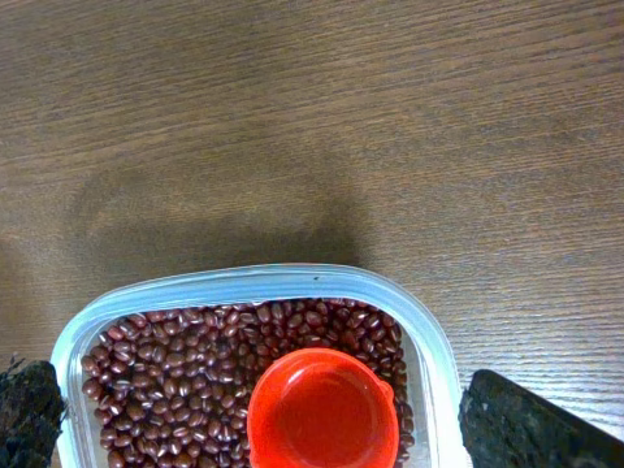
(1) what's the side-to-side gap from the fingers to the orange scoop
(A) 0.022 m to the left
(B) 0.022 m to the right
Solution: B
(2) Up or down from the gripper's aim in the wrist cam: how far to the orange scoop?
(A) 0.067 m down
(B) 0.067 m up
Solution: A
